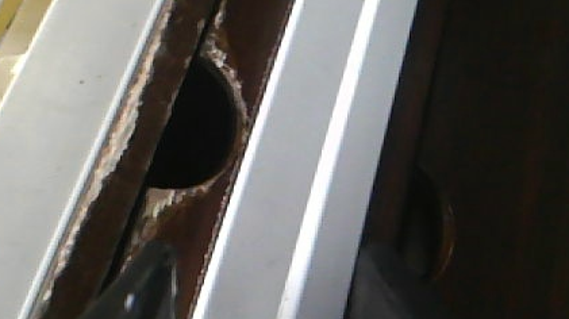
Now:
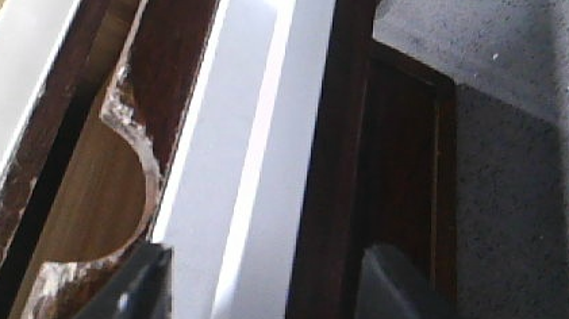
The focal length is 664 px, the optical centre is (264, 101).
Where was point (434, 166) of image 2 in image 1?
out of view
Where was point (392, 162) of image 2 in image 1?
out of view
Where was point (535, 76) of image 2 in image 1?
out of view
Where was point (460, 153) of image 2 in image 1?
out of view
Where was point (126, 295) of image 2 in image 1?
on the gripper
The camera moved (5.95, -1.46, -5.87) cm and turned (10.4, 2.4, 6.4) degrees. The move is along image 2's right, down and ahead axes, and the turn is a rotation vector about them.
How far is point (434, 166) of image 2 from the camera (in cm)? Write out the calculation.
Match in image 1: out of view, so can't triangulate
Depth ~ 34.5 cm
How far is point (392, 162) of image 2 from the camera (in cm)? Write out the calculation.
Match in image 1: out of view, so can't triangulate
Depth ~ 33.3 cm
